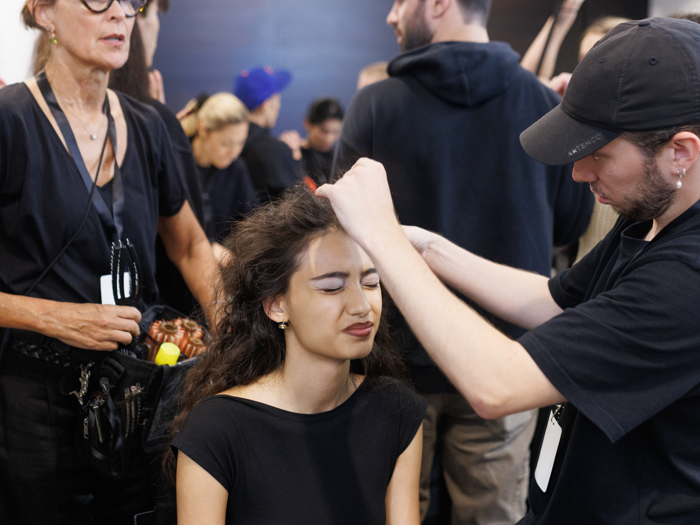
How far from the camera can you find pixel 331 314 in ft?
5.30

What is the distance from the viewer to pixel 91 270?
185cm

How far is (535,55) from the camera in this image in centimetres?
427

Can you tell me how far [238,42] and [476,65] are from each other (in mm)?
4678

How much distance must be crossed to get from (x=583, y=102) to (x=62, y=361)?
1.30m

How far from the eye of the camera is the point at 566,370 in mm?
1144

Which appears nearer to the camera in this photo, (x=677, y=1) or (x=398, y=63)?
(x=398, y=63)

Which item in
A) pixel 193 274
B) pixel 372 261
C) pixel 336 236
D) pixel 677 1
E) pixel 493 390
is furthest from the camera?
pixel 677 1

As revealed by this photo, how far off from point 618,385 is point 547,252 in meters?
1.31

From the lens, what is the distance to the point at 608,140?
4.02ft

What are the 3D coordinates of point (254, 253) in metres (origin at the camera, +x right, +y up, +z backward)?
(-0.22, 0.02, -1.75)

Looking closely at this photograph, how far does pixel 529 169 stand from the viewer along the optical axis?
234 centimetres

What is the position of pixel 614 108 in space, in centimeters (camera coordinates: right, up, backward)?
(42, 24, -120)

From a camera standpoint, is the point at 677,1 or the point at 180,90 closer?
the point at 180,90

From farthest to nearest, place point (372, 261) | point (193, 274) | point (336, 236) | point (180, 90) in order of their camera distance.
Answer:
1. point (180, 90)
2. point (193, 274)
3. point (336, 236)
4. point (372, 261)

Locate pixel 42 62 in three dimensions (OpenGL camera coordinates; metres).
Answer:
(-0.83, 0.54, -2.03)

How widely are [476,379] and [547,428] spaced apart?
15.5 inches

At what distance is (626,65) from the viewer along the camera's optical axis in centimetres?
120

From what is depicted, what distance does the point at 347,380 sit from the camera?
174 cm

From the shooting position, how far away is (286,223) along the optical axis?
171 centimetres

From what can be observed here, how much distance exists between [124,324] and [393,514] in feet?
2.45

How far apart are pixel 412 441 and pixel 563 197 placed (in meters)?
1.14
